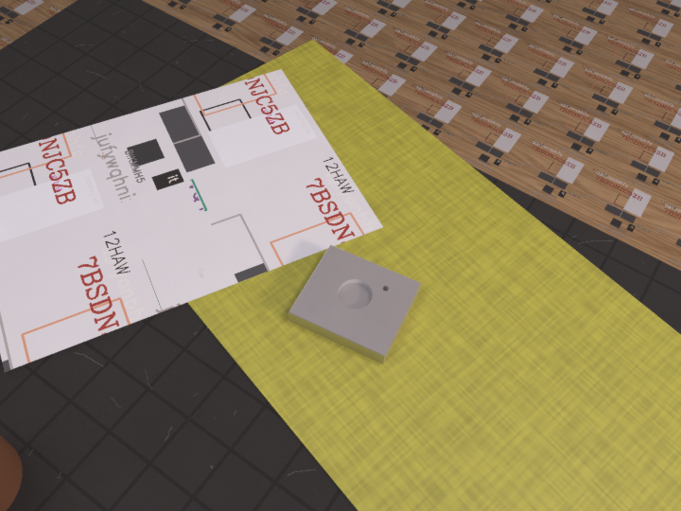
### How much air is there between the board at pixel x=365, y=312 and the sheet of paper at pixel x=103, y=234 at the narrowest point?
roughly 0.6 cm

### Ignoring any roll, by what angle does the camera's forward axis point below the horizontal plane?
roughly 56°

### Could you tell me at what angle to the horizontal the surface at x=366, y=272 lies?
roughly 0°

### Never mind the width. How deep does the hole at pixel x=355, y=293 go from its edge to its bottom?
roughly 0.5 cm

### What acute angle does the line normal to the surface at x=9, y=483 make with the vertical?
roughly 89°

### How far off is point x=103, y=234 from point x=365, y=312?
roughly 21.9 cm

